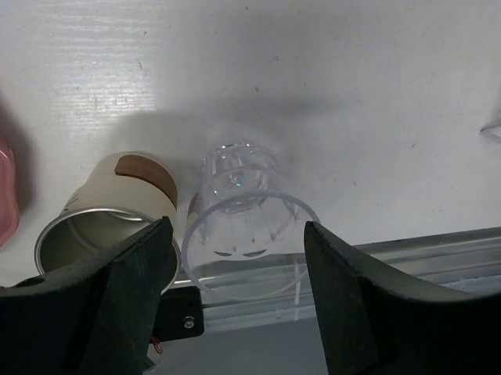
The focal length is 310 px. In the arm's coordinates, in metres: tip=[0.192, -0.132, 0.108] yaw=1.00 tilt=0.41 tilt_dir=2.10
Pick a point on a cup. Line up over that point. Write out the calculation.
Cup: at (258, 266)
Where the gripper would land: (217, 147)
Offset right in the picture ≈ 0.036 m
Offset up in the picture ≈ -0.130 m
Picture right, in the arm's axes = (cos(yaw), sin(yaw)) = (cos(1.00), sin(1.00)) = (0.540, 0.841)
Picture up, in the arm's axes = (-sin(yaw), cos(yaw)) = (-0.841, 0.540)
Move = offset right · picture right + offset up · picture up = 0.036 · (0.540, 0.841) + (-0.130) · (-0.841, 0.540) = (0.129, -0.040) m
Goal = tip + move = (0.192, -0.132) + (0.129, -0.040) = (0.321, -0.172) m
Distance to move = √(0.129² + (-0.040)²) = 0.135 m
Already lined up (within 0.02 m)? 0.135 ≥ 0.02, so no
